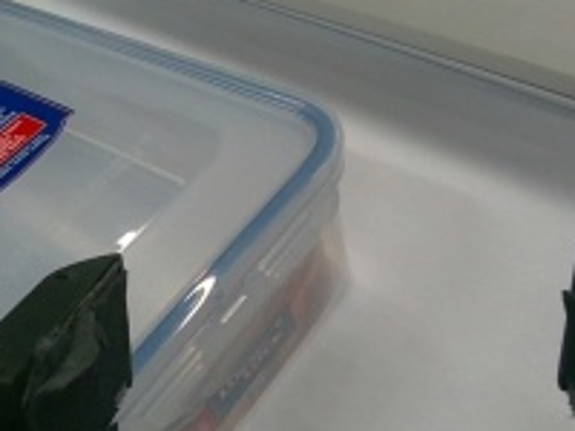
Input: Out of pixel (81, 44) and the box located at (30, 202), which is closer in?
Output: The box located at (30, 202) is nearer.
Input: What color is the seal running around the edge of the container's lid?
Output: Blue
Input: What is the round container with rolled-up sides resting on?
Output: The container isn't round; it has straight sides and a rounded corner, and it rests on a white surface.
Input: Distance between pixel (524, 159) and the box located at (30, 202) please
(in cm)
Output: About 17.3cm.
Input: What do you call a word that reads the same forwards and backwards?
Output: A palindrome
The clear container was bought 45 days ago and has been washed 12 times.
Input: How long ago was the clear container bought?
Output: 45 days ago
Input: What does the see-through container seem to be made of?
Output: Clear plastic
